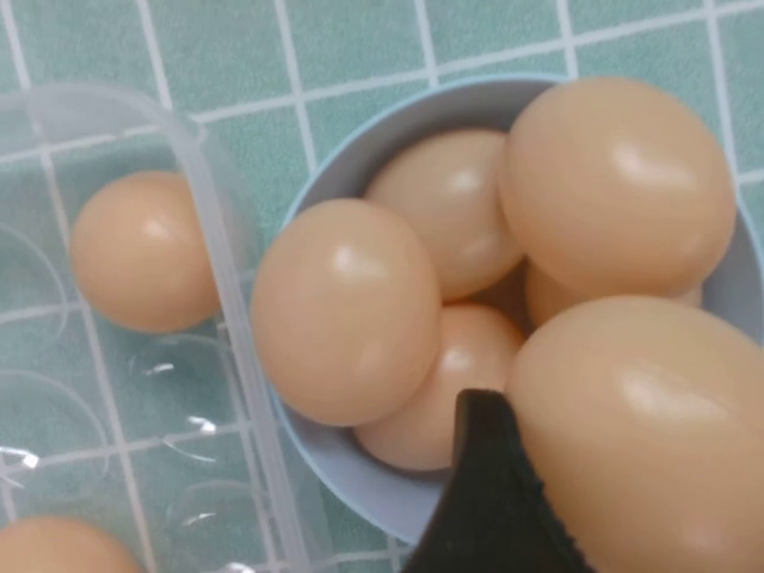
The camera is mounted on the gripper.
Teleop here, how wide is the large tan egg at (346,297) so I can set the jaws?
1.7in
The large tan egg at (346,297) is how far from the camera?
6.1in
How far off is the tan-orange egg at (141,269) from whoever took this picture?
7.5in
